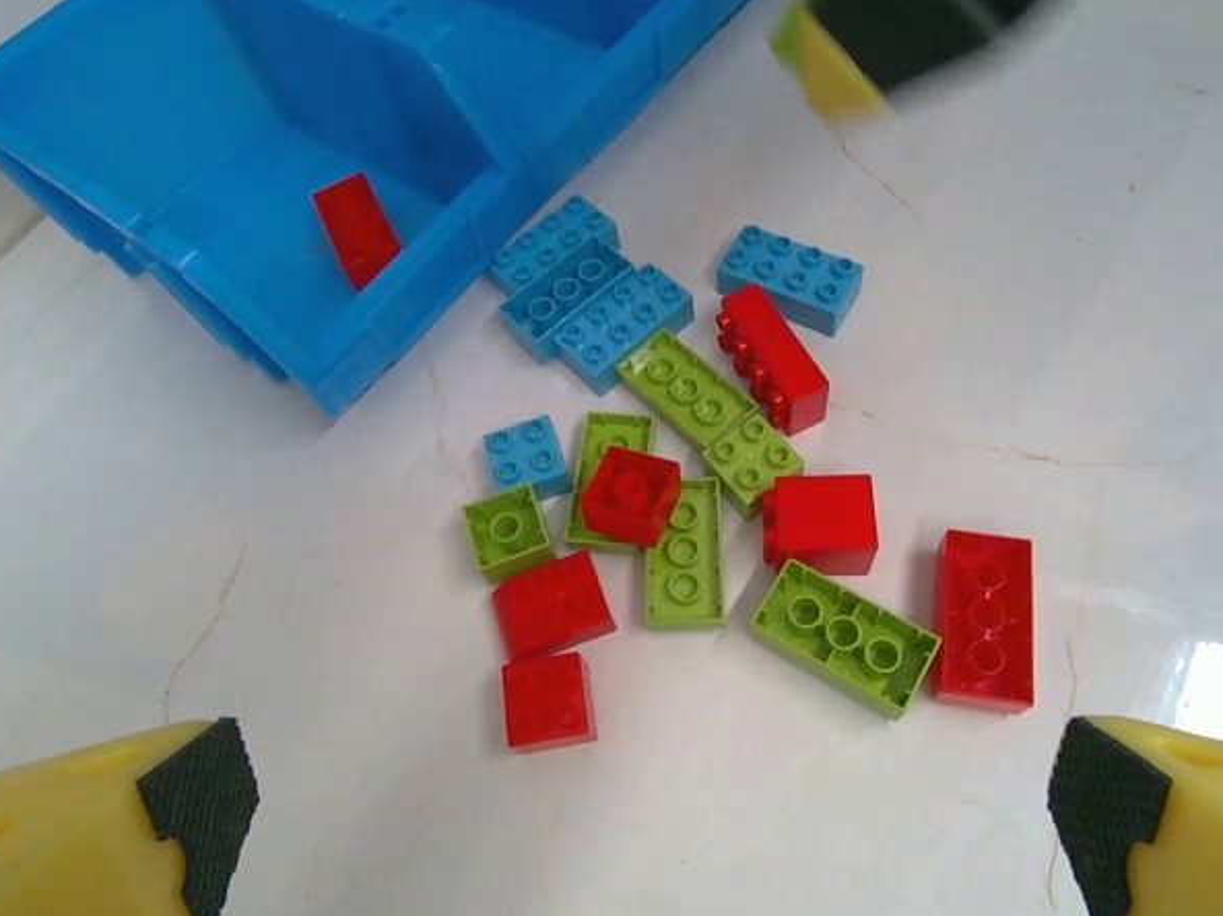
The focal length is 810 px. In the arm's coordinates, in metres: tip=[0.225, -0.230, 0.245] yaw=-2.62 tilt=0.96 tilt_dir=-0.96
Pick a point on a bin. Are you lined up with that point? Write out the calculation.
Bin: at (394, 312)
Where the gripper would land, going straight down: (728, 862)
Error right in the image ≈ -0.139 m
Error up in the image ≈ 0.228 m
Image right, in the arm's axes = (cos(yaw), sin(yaw)) = (cos(-2.62), sin(-2.62)) = (-0.867, -0.498)
Image up, in the arm's axes = (-sin(yaw), cos(yaw)) = (0.498, -0.867)
Move = error right * image right + error up * image up = -0.139 * (-0.867, -0.498) + 0.228 * (0.498, -0.867) = (0.234, -0.128) m
New position = tip + move = (0.225, -0.230) + (0.234, -0.128) = (0.459, -0.358) m
Length of the move = sqrt(0.234^2 + (-0.128)^2) = 0.267 m
Lined up (within 0.02 m)? 0.267 >= 0.02, so no
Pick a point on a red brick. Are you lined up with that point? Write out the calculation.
Red brick: at (357, 227)
Where the gripper would land, going straight down: (728, 862)
Error right in the image ≈ -0.175 m
Error up in the image ≈ 0.300 m
Image right, in the arm's axes = (cos(yaw), sin(yaw)) = (cos(-2.62), sin(-2.62)) = (-0.867, -0.498)
Image up, in the arm's axes = (-sin(yaw), cos(yaw)) = (0.498, -0.867)
Move = error right * image right + error up * image up = -0.175 * (-0.867, -0.498) + 0.300 * (0.498, -0.867) = (0.301, -0.173) m
New position = tip + move = (0.225, -0.230) + (0.301, -0.173) = (0.526, -0.403) m
Length of the move = sqrt(0.301^2 + (-0.173)^2) = 0.347 m
Lined up (within 0.02 m)? 0.347 >= 0.02, so no
